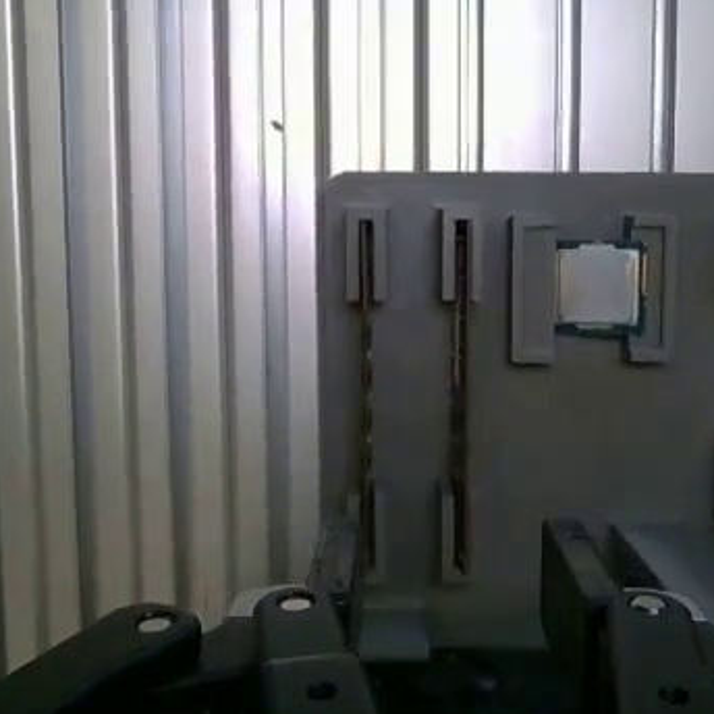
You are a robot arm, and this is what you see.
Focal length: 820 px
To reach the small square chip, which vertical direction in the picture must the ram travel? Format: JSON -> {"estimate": "up"}
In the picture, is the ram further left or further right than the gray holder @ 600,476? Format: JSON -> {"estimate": "left"}
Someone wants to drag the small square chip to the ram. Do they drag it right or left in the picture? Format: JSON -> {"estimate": "left"}
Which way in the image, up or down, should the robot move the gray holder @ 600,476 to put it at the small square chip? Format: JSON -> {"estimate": "up"}
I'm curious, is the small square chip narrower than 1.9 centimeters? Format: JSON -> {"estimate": false}
